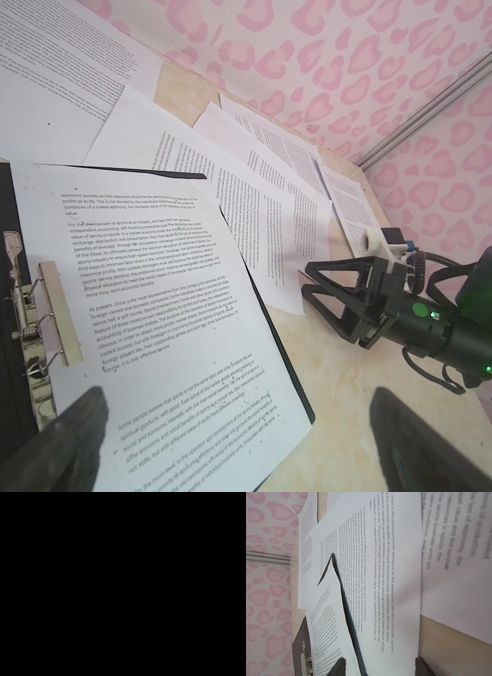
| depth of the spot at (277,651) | 0.602 metres |
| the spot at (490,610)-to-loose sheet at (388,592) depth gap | 0.061 metres |
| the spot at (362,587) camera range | 0.159 metres |
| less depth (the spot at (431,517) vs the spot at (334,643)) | the spot at (431,517) |
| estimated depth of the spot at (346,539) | 0.195 metres |
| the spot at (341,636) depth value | 0.190 metres |
